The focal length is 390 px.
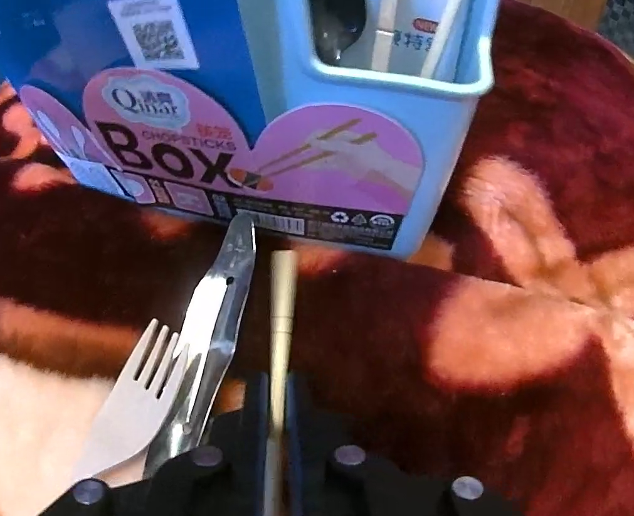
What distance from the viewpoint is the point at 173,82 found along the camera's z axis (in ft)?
0.30

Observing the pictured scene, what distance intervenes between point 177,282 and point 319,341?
59mm

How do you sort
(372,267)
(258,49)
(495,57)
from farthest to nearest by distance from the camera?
(495,57)
(372,267)
(258,49)

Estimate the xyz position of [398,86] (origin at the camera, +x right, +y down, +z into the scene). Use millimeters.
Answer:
(21, -42, 87)

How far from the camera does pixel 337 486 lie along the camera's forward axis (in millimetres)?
71

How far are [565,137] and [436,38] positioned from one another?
0.420ft

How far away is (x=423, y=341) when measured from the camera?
12.9 cm

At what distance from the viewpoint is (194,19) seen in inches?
2.84

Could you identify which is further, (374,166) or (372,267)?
(372,267)

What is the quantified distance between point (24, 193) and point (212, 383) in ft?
0.54

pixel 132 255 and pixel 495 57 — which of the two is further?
pixel 495 57

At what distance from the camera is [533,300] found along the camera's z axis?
0.13 metres

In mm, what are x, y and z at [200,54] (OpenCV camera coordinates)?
(-27, -50, 82)

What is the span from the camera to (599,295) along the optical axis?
15.3 centimetres

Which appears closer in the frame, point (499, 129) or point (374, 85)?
point (374, 85)

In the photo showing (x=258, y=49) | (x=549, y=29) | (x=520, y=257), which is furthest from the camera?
(x=549, y=29)

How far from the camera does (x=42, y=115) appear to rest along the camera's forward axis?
0.12m

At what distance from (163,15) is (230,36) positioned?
17 millimetres

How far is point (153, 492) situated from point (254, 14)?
0.10 meters

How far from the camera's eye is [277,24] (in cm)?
7.3

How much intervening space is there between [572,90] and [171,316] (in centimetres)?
28.2

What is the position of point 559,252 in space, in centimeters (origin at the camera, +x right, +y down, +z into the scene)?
(12.1, -0.5, 16.4)

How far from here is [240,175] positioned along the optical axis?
12.4cm
